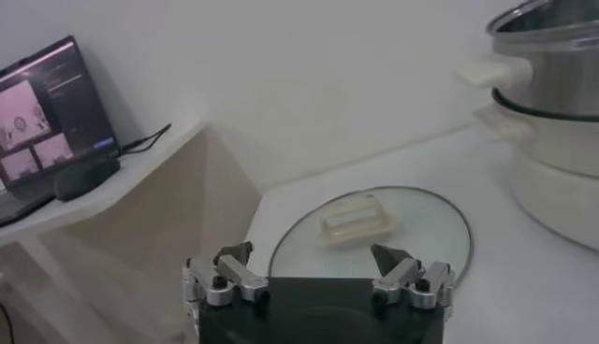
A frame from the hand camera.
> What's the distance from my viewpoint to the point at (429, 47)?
Maybe 56.1cm.
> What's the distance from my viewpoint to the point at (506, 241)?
Maybe 35.1cm.
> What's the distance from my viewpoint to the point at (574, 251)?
Maybe 31.0cm.
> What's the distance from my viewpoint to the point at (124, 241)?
Maybe 85.1cm.
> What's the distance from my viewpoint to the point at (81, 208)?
Maybe 39.1cm.
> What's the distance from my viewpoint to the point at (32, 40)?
Maybe 64.8cm.
